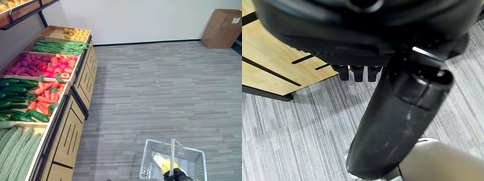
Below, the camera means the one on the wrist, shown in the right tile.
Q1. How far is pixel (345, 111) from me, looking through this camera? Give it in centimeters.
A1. 65.2 cm

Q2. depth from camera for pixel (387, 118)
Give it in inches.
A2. 2.1 in

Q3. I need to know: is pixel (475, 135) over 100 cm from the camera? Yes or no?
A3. no

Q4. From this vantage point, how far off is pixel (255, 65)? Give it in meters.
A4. 0.350 m

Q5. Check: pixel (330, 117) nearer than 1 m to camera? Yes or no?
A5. yes

